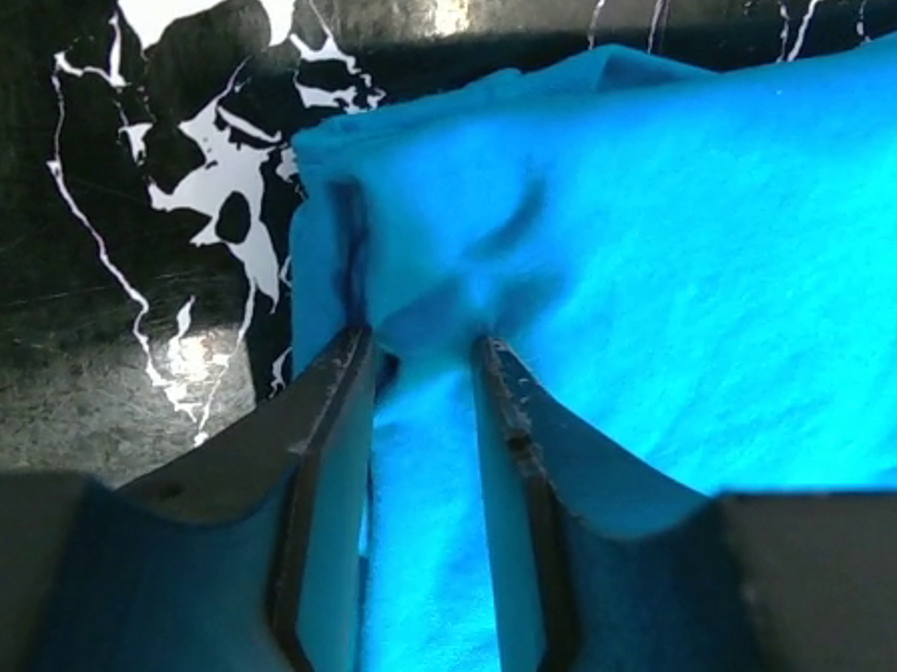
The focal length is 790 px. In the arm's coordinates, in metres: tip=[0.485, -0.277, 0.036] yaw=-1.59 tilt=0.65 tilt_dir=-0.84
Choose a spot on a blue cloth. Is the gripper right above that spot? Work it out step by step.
Blue cloth: pixel (739, 263)
Where the gripper would land: (422, 351)
Offset right in the image: about 0.074 m
Offset up in the image: about 0.006 m
Image right, in the arm's axes = (cos(yaw), sin(yaw)) = (cos(-1.59), sin(-1.59)) = (-0.019, -1.000)
Image up, in the arm's axes = (-sin(yaw), cos(yaw)) = (1.000, -0.019)
Move = offset right * image right + offset up * image up = 0.074 * (-0.019, -1.000) + 0.006 * (1.000, -0.019) = (0.005, -0.074) m
New position = tip + move = (0.485, -0.277) + (0.005, -0.074) = (0.490, -0.351) m
Length of the move = sqrt(0.005^2 + (-0.074)^2) = 0.074 m
Lined up (within 0.02 m)? 0.074 >= 0.02, so no
